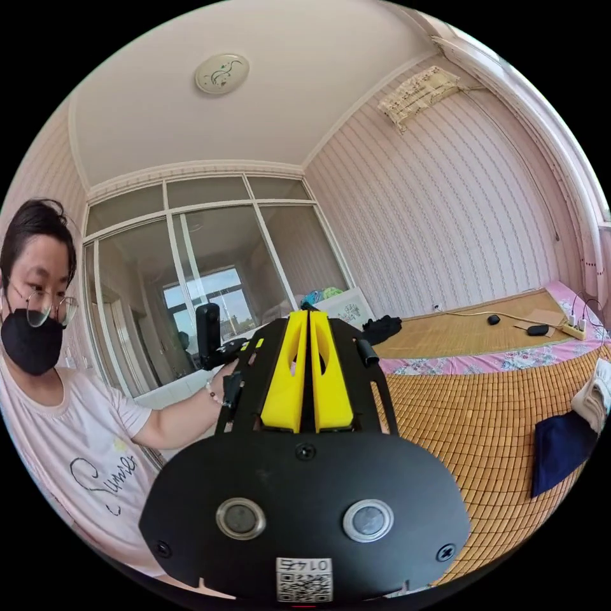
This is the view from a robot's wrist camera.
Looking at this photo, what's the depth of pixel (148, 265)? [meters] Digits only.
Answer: 1.24
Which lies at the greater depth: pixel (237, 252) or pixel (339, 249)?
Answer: pixel (339, 249)
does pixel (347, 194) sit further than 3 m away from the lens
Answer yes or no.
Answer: no
